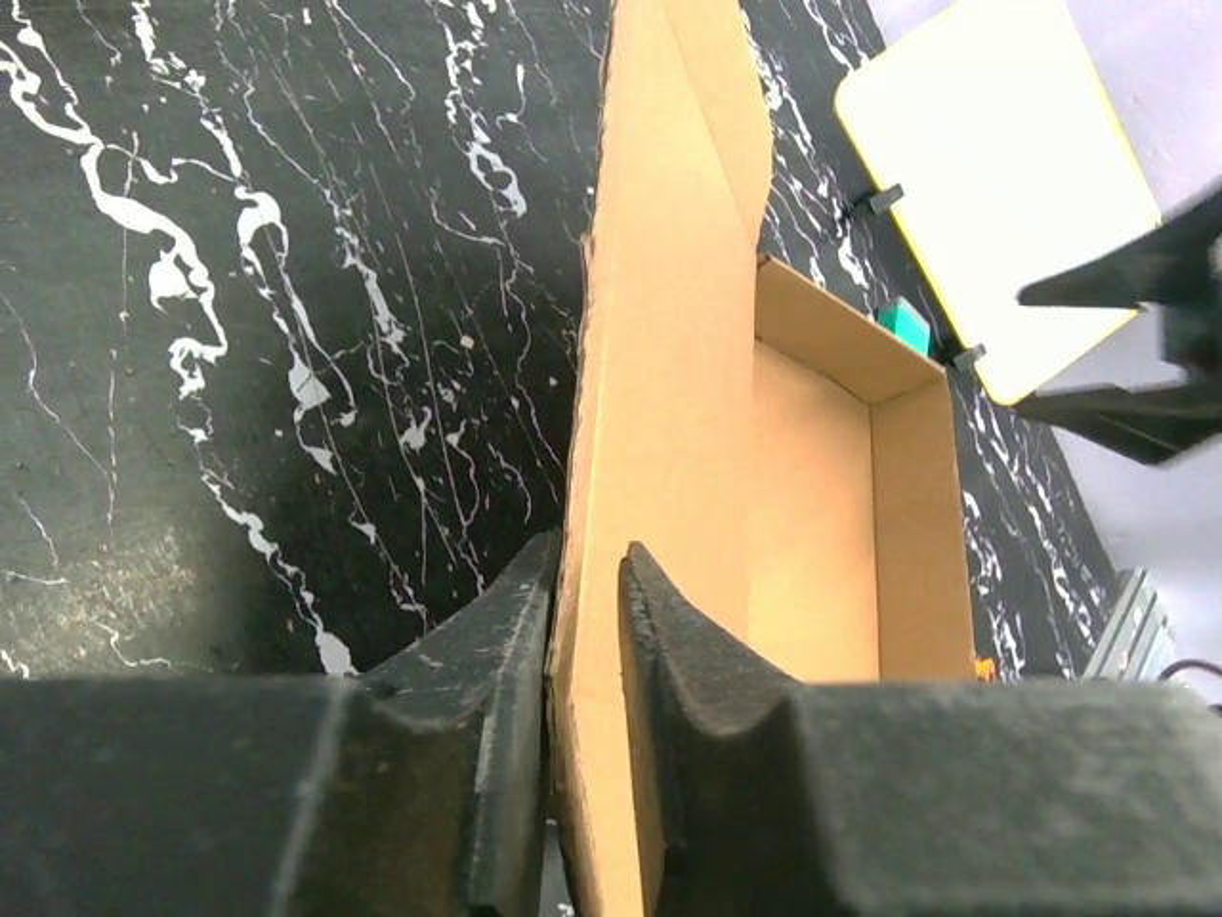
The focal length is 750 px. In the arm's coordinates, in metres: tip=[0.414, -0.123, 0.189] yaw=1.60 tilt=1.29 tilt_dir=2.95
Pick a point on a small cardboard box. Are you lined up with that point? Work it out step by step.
Small cardboard box: pixel (766, 491)
Going straight down, the gripper lands at: (311, 636)
Offset right in the picture ≈ 0.253 m
Offset up in the picture ≈ 0.104 m
Picture right, in the arm's axes = (cos(yaw), sin(yaw)) = (cos(1.60), sin(1.60)) = (-0.029, 1.000)
Picture up, in the arm's axes = (-sin(yaw), cos(yaw)) = (-1.000, -0.029)
Move = offset right × picture right + offset up × picture up = 0.253 × (-0.029, 1.000) + 0.104 × (-1.000, -0.029) = (-0.111, 0.250) m
New position = tip + move = (0.414, -0.123) + (-0.111, 0.250) = (0.303, 0.127) m
Distance to move = √((-0.111)² + 0.250²) = 0.274 m
Lined up (within 0.02 m)? 0.274 ≥ 0.02, so no
